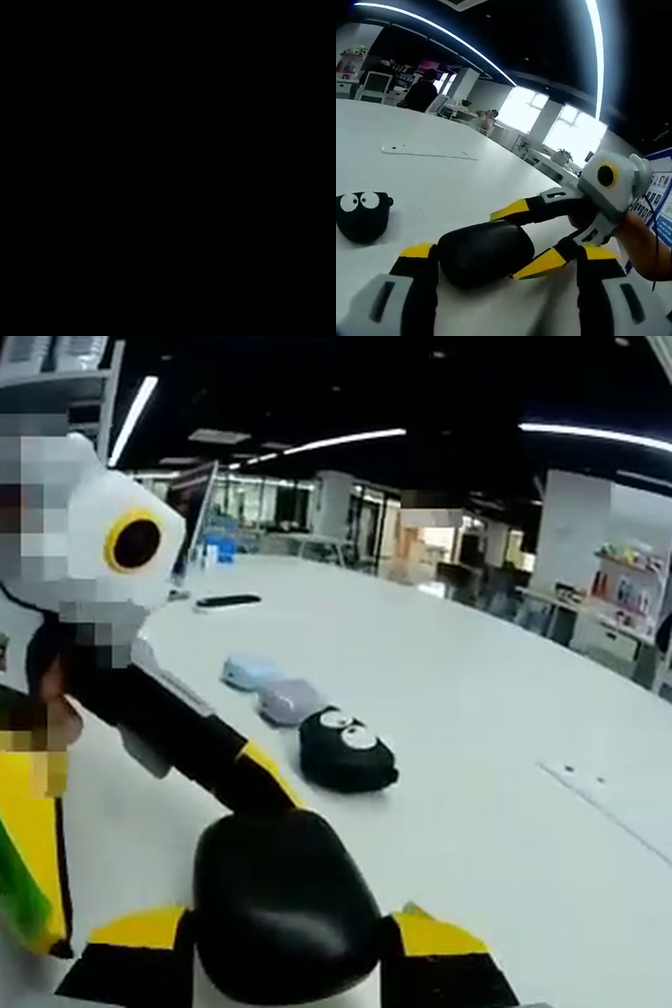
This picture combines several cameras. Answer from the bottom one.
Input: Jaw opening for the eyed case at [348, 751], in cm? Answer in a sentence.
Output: Measured across, the eyed case at [348, 751] comes to 5.8 cm.
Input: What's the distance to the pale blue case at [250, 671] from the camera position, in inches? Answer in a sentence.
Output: The camera sees the pale blue case at [250, 671] at a depth of 13.8 in.
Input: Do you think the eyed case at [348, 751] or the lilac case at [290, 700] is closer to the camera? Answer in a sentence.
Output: Comparing the eyed case at [348, 751] with the lilac case at [290, 700], the nearer to the camera is the eyed case.
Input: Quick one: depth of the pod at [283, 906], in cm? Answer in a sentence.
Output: The z-distance from the camera to the pod at [283, 906] is 9.7 cm.
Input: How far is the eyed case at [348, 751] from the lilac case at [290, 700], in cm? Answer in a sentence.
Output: The 3D distance between the eyed case at [348, 751] and the lilac case at [290, 700] comes to 8.4 cm.
